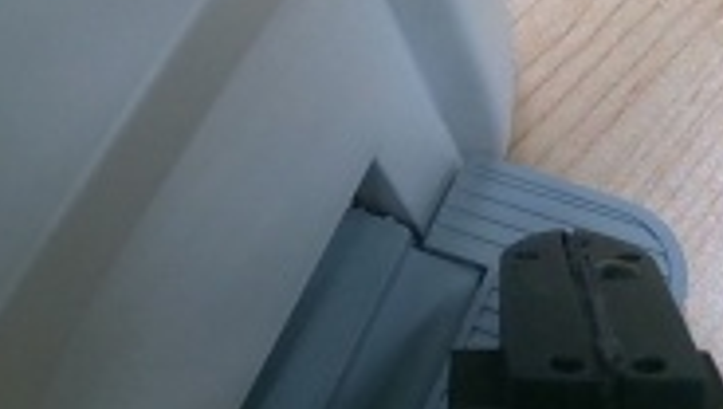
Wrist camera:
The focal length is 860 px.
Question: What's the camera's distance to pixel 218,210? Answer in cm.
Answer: 8.9 centimeters

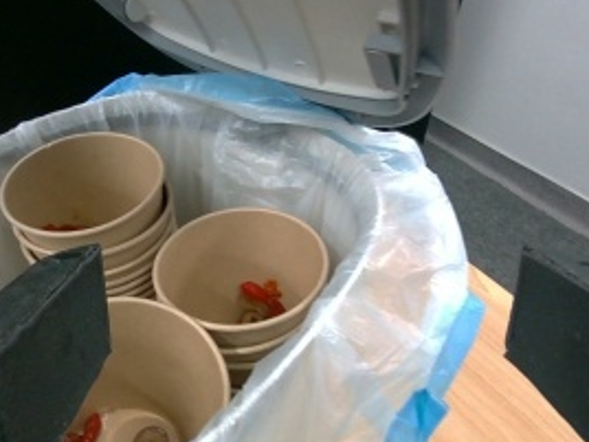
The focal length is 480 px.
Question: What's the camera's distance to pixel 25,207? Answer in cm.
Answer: 21.9 centimeters

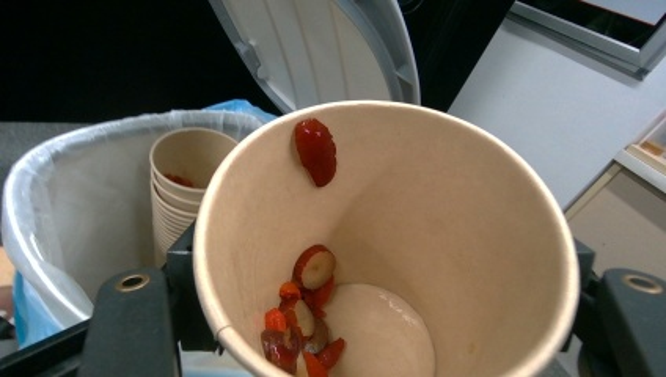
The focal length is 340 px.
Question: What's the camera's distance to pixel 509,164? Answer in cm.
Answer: 8.5 centimeters

